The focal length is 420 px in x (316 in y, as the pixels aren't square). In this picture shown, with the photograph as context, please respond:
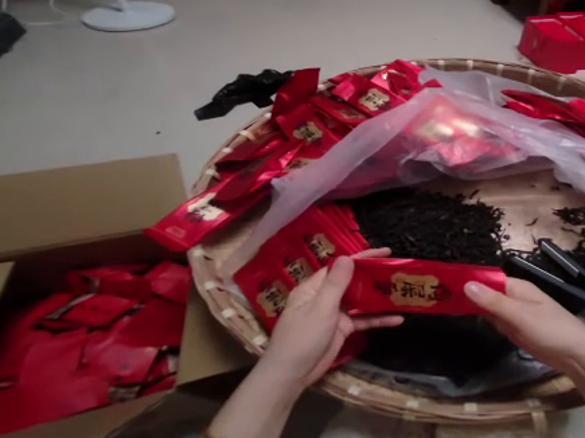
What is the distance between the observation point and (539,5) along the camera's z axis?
4.601 feet

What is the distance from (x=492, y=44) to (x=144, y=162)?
1.446 metres

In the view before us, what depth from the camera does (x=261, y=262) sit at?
1.848 ft

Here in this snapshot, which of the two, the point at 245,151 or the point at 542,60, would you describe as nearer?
the point at 245,151

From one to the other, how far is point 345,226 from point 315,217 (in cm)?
4.2

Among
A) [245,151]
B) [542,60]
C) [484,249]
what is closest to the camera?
[484,249]

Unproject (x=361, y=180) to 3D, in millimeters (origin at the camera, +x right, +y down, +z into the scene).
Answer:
(77, -58, 514)

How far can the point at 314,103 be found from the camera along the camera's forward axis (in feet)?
2.067

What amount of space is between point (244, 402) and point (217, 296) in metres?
0.181

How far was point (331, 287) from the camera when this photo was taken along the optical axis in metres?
0.375

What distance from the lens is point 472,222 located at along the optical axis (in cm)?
49.1

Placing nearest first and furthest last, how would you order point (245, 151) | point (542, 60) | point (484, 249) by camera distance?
point (484, 249) → point (245, 151) → point (542, 60)

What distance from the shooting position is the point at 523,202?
51.5cm

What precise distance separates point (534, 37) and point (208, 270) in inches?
60.39

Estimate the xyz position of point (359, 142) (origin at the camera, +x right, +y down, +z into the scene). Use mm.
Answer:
(62, -100, 430)

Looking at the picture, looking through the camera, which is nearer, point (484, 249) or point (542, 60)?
point (484, 249)

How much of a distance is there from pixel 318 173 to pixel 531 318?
280 millimetres

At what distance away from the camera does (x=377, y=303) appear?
1.286ft

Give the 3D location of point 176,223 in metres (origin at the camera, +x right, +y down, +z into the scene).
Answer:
(-0.124, 0.002, 0.581)

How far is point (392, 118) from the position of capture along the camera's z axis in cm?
39.8

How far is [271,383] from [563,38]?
5.220ft

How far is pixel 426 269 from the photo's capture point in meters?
0.358
